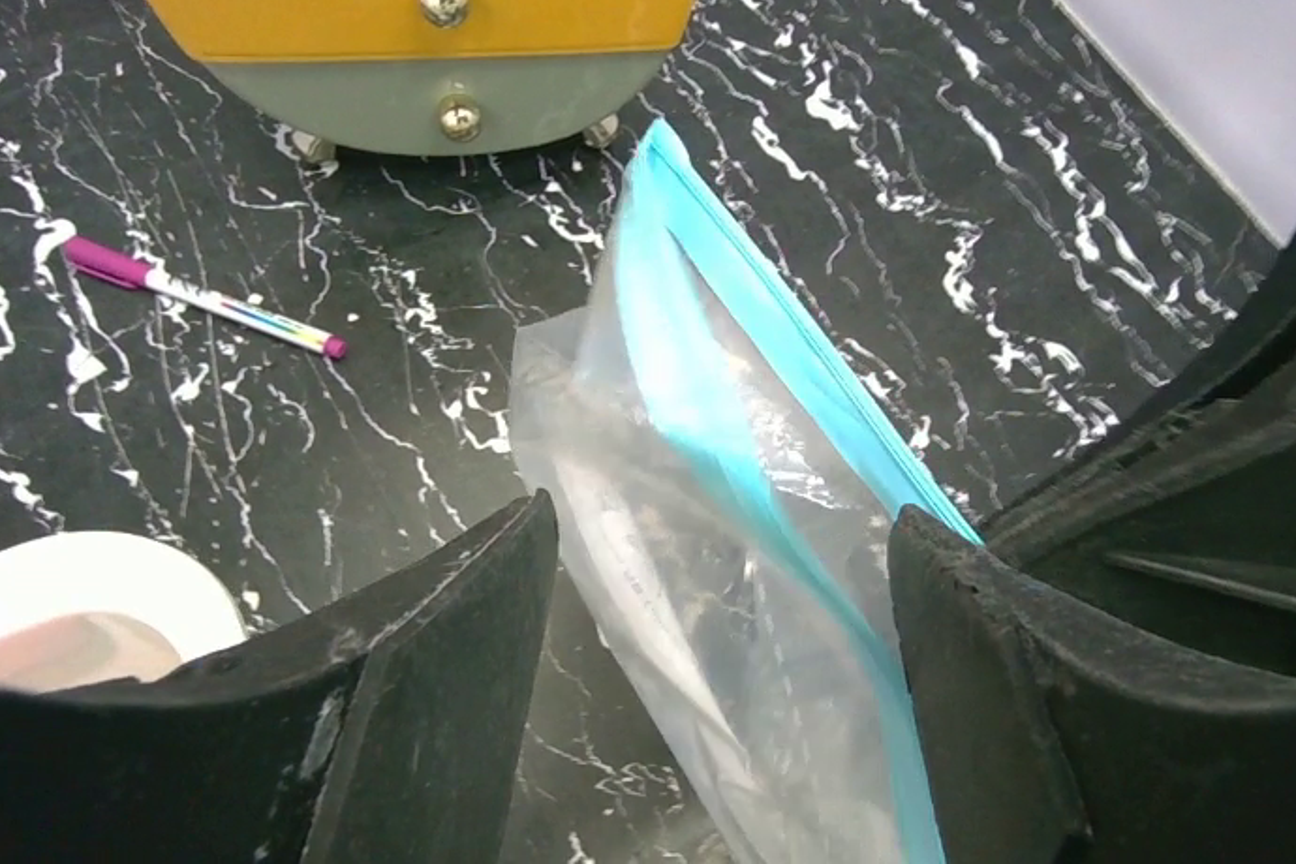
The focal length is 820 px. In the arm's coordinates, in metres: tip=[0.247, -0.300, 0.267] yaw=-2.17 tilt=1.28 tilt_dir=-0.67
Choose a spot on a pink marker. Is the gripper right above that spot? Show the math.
Pink marker: pixel (104, 263)
Spot straight below the gripper: (610, 665)
Offset right in the picture ≈ -0.259 m
Offset up in the picture ≈ 0.182 m
Picture right, in the arm's axes = (cos(yaw), sin(yaw)) = (cos(-2.17), sin(-2.17)) = (-0.564, -0.826)
Picture up, in the arm's axes = (-sin(yaw), cos(yaw)) = (0.826, -0.564)
Move = offset right × picture right + offset up × picture up = -0.259 × (-0.564, -0.826) + 0.182 × (0.826, -0.564) = (0.296, 0.111) m
Target = tip + move = (0.247, -0.300) + (0.296, 0.111) = (0.543, -0.189) m
Length of the move = √(0.296² + 0.111²) = 0.316 m
Lined up (within 0.02 m)? 0.316 ≥ 0.02, so no
